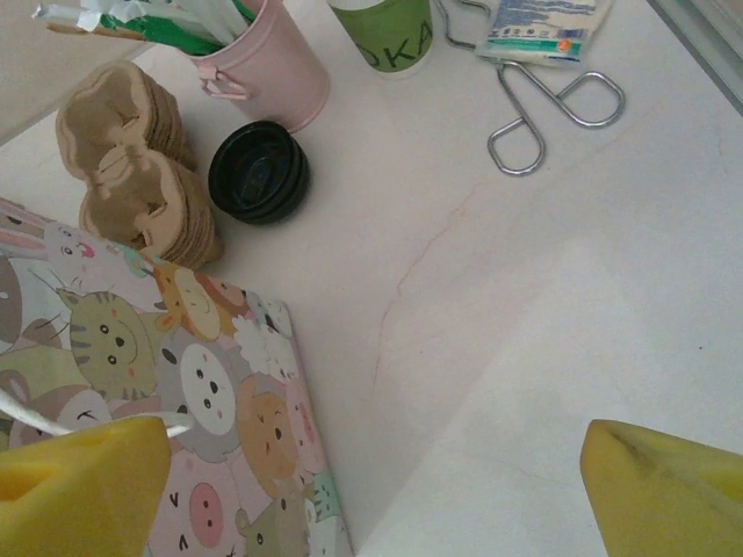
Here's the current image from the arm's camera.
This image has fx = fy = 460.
In image space, the end effector points at the packet at (540,26) after moving up.
Measured sideways from the fingers, the position of the packet at (540,26) is 13.5 cm right.
For the fingertips to be even with the packet at (540,26), the arm must advance 35.7 cm.
